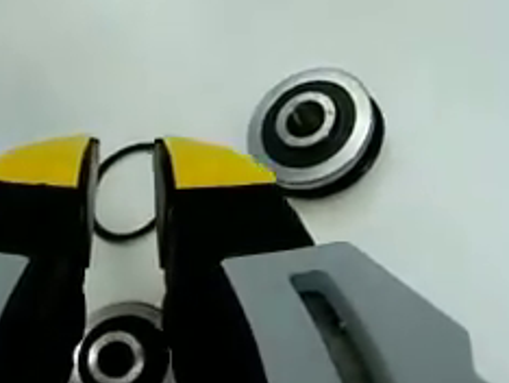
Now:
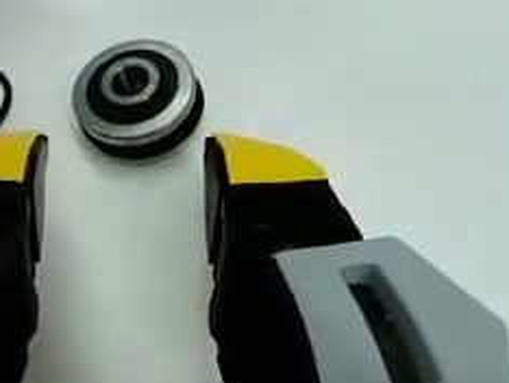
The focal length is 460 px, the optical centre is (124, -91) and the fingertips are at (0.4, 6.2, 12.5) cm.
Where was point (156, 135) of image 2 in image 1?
[342, 170]
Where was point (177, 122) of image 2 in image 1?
[361, 152]
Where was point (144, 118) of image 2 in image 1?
[328, 156]
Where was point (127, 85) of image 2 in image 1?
[302, 125]
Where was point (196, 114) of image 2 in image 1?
[378, 138]
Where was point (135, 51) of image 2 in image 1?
[303, 84]
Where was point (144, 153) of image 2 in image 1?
[329, 191]
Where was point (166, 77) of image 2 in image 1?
[342, 106]
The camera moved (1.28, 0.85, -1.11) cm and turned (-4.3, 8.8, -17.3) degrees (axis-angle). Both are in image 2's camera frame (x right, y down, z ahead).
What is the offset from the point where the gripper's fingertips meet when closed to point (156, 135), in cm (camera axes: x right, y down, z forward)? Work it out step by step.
In image 1: (342, 170)
Lens distortion: too large to triangulate
Depth ≈ 12.9 cm
Right of the camera ≈ 1.0 cm
Down from the camera ≈ 6.9 cm
Offset = (right, down, depth) − fingertips = (1.0, 6.9, 12.9) − (0.4, 6.2, 12.5) = (0.6, 0.7, 0.4) cm
Would closing now pinch that exact spot? yes
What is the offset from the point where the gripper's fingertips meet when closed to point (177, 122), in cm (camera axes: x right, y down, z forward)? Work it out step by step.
In image 1: (361, 152)
Lens distortion: too large to triangulate
Depth ≈ 13.2 cm
Right of the camera ≈ 1.7 cm
Down from the camera ≈ 6.7 cm
Offset = (right, down, depth) − fingertips = (1.7, 6.7, 13.2) − (0.4, 6.2, 12.5) = (1.3, 0.5, 0.7) cm
Would closing now pinch that exact spot? maybe
